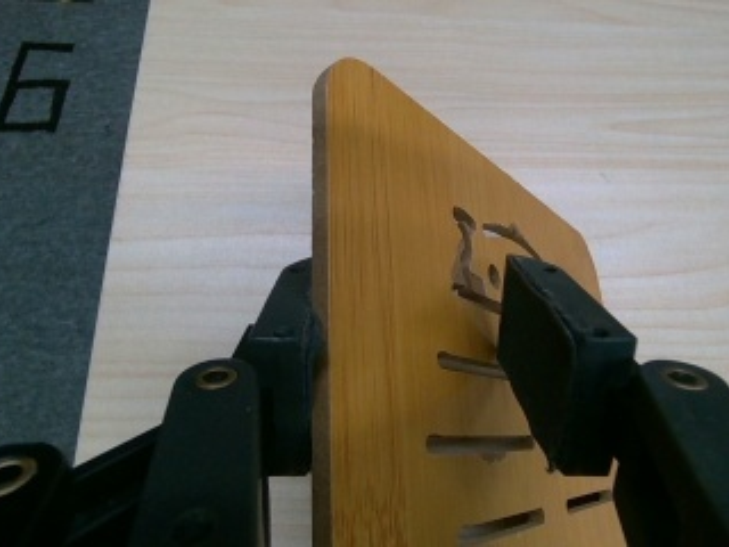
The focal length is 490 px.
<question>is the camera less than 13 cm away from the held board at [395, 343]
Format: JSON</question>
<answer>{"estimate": true}</answer>
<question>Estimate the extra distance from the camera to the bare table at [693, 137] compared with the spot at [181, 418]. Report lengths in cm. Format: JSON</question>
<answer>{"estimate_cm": 15.4}</answer>
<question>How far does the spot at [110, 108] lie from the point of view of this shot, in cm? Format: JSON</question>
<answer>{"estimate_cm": 88.9}</answer>
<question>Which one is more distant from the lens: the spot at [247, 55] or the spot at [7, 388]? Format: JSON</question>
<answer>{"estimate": "spot at [7, 388]"}</answer>
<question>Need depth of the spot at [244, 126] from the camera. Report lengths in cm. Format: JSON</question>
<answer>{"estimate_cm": 20.1}</answer>
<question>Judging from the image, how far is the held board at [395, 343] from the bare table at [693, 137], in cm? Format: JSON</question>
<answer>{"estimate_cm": 20.6}</answer>
